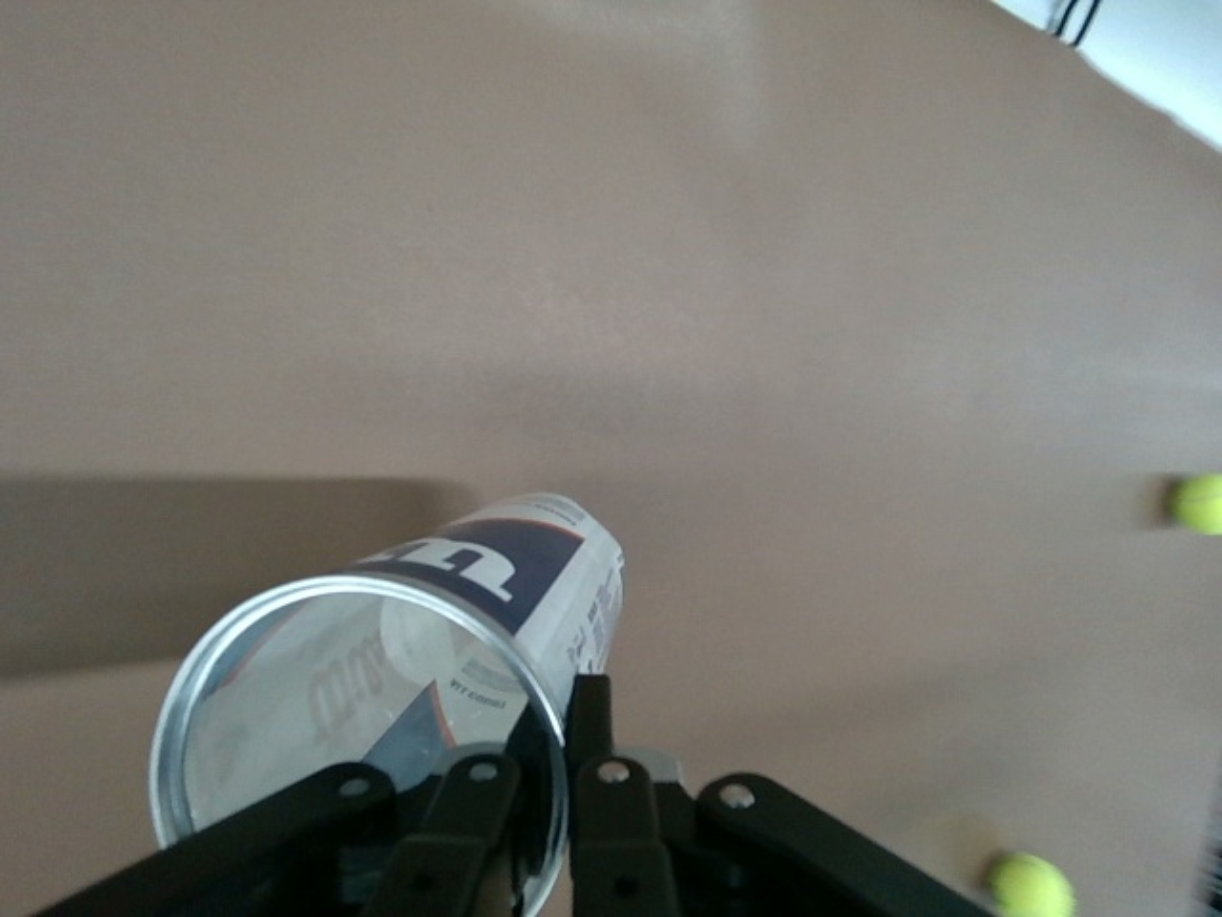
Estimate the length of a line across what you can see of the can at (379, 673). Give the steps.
True size ≈ 7.1 cm
Edge pixels: (198, 640), (566, 708)
Apparent size = sqrt((566 - 198)^2 + (708 - 640)^2) = 374 px
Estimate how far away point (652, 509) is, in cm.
43.5
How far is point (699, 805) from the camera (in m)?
0.12
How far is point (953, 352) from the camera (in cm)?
56.7
